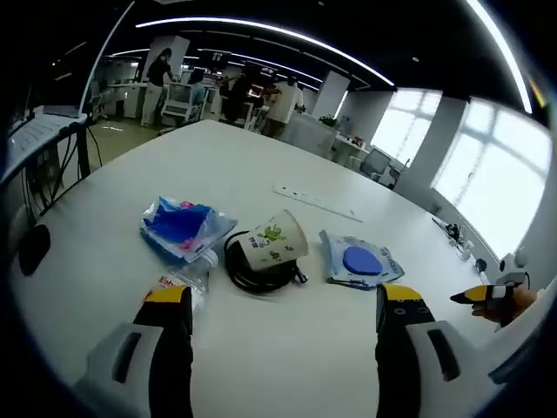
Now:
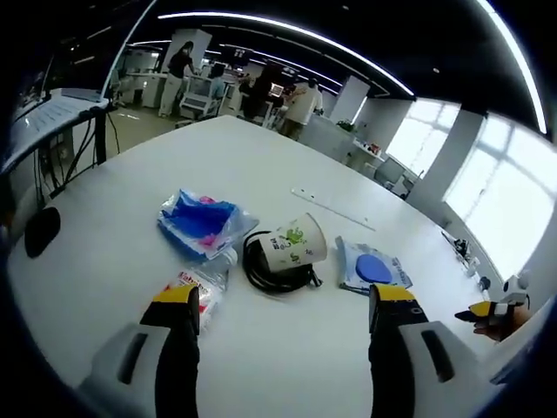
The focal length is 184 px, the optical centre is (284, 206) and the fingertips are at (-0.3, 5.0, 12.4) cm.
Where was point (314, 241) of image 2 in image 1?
[294, 237]
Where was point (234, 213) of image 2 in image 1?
[209, 215]
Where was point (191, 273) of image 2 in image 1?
[171, 277]
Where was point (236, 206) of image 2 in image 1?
[211, 208]
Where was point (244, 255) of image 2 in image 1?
[225, 257]
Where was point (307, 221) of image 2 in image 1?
[285, 217]
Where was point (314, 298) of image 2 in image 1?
[300, 294]
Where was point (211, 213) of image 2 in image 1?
[190, 218]
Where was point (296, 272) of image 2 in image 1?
[280, 269]
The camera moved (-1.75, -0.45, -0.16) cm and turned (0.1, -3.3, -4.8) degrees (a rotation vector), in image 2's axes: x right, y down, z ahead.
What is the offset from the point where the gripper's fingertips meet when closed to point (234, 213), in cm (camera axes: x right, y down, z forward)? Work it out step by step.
Same point in image 1: (209, 215)
Lens distortion: too large to triangulate
Depth ≈ 20.5 cm
Right of the camera = (x - centre x) × depth / focal length = (234 - 284) × 20.5 / 184 = -5.6 cm
Down from the camera = (y - centre y) × depth / focal length = (213 - 206) × 20.5 / 184 = 0.8 cm
Offset = (right, down, depth) - fingertips = (-5.6, 0.8, 20.5) - (-0.3, 5.0, 12.4) = (-5.3, -4.2, 8.1) cm
Between the fingers? no
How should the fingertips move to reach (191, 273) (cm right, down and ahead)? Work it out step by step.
Same point in image 1: (171, 277)
Lens distortion: too large to triangulate
Depth ≈ 15.0 cm
Right of the camera ≈ -8.9 cm
Down from the camera ≈ 6.4 cm
Offset = (right, down, depth) - fingertips = (-8.9, 6.4, 15.0) - (-0.3, 5.0, 12.4) = (-8.6, 1.4, 2.6) cm
Between the fingers? no
